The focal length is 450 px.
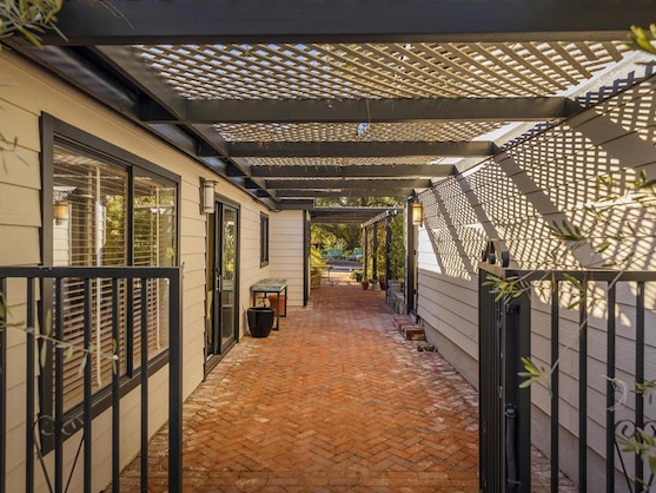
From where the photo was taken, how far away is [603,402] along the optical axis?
8.53ft

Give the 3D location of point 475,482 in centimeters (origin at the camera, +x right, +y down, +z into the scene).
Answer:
(92, 148, 281)

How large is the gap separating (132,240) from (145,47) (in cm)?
145

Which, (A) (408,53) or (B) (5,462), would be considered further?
(A) (408,53)

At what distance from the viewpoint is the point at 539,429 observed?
11.1ft

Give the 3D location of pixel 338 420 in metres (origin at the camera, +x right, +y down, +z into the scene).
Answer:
(0.09, 1.46, 3.75)

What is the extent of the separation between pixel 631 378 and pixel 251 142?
340cm

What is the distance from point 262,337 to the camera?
7032 mm

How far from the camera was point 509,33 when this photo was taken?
1.73 meters

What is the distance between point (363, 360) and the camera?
564cm

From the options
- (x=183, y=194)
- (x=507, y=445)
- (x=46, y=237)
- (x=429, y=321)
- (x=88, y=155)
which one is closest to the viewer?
(x=507, y=445)

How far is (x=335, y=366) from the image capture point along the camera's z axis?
17.7ft

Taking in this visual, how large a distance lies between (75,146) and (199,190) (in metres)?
2.26

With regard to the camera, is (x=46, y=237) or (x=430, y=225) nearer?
(x=46, y=237)

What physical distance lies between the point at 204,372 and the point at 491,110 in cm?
387

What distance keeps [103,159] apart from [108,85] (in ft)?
1.58

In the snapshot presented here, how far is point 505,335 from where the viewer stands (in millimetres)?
1775

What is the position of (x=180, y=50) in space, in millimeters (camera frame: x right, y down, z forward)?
(-726, -967, 2200)

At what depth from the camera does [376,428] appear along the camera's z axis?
3.58 meters

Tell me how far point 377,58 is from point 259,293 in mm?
6709

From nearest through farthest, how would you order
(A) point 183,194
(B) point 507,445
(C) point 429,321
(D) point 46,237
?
(B) point 507,445 → (D) point 46,237 → (A) point 183,194 → (C) point 429,321

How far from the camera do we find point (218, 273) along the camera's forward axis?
5860 millimetres

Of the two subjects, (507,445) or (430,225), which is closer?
(507,445)
